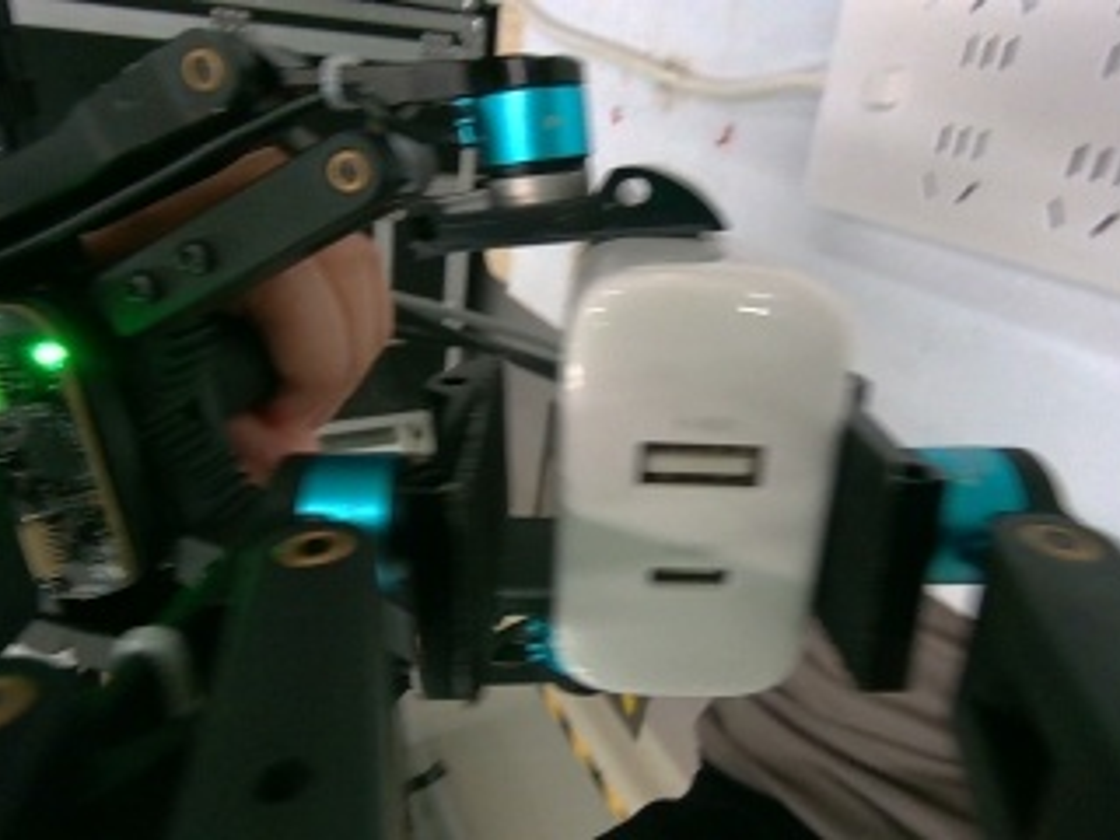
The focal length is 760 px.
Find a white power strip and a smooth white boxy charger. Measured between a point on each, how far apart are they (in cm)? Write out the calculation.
White power strip: at (1069, 134), depth ≈ 20.6 cm
Smooth white boxy charger: at (705, 397), depth ≈ 8.9 cm
Gap across the image ≈ 14.2 cm
Depth gap = 20.6 - 8.9 = 11.7 cm
Distance = √(gap across the image² + depth gap²) = √(14.2² + 11.7²) = 18.4 cm
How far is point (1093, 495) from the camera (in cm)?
23.9
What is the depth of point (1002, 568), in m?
0.072
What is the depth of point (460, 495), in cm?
8.4
